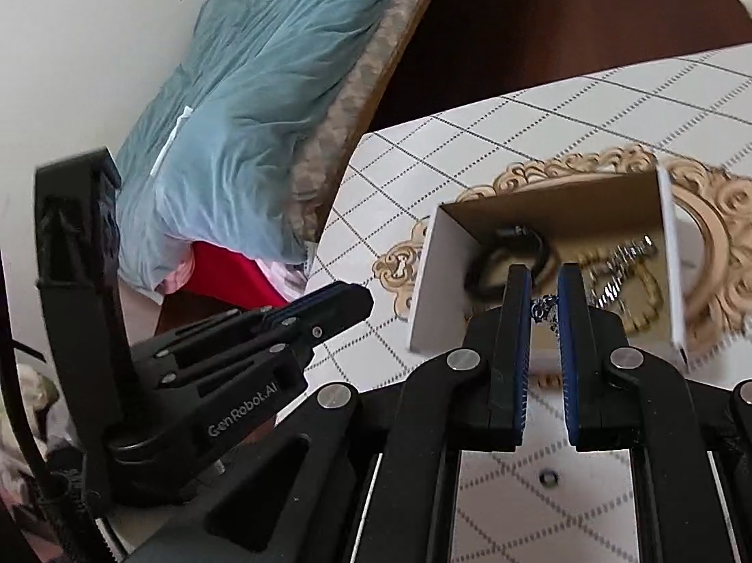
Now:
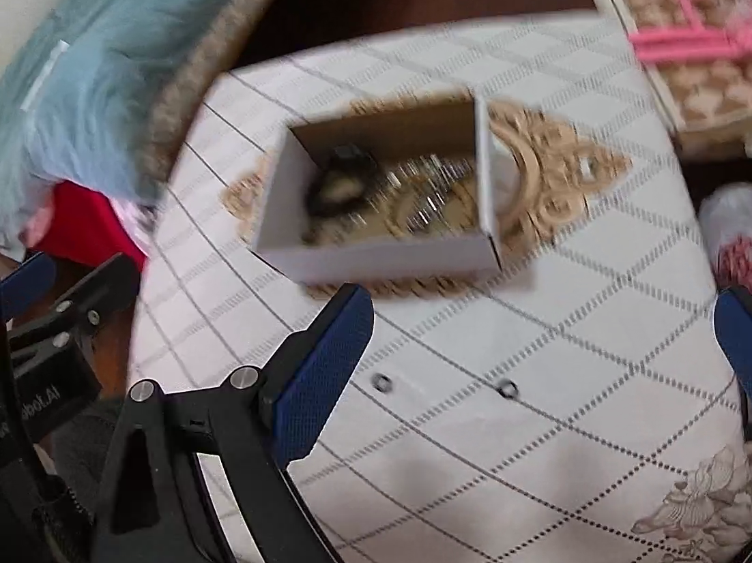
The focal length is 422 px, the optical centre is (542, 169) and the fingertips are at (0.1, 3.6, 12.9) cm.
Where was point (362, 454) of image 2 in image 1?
[519, 543]
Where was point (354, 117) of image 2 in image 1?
[516, 189]
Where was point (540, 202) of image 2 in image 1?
[729, 282]
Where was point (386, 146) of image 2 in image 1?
[555, 222]
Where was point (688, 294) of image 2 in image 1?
out of view
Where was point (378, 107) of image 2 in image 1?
[543, 175]
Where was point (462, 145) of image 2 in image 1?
[642, 221]
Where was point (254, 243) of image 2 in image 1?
[409, 322]
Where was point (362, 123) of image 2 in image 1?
[526, 197]
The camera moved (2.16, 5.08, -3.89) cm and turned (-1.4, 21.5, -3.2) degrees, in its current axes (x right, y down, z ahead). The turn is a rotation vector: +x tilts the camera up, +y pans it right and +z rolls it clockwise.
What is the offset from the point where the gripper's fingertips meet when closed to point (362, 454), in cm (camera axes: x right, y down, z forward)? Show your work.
Match in image 1: (519, 543)
Lens distortion: too large to triangulate
Depth by eye: about 22.9 cm
Right of the camera: about -12.8 cm
Down from the camera: about 20.4 cm
From the fingertips = (right, down, depth) - fingertips = (-12.8, 20.4, 22.9) - (0.1, 3.6, 12.9) = (-12.9, 16.8, 10.0) cm
Is that point where the fingertips would close? no
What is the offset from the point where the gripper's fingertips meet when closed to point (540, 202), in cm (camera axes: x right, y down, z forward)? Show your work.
Match in image 1: (729, 282)
Lens distortion: too large to triangulate
Depth by eye: about 34.5 cm
Right of the camera = (x - centre x) * depth / focal length = (540 - 542) * 34.5 / 422 = -0.2 cm
Down from the camera = (y - centre y) * depth / focal length = (202 - 169) * 34.5 / 422 = 2.7 cm
From the fingertips = (right, down, depth) - fingertips = (-0.2, 2.7, 34.5) - (0.1, 3.6, 12.9) = (-0.3, -0.9, 21.6) cm
Is that point where the fingertips would close? no
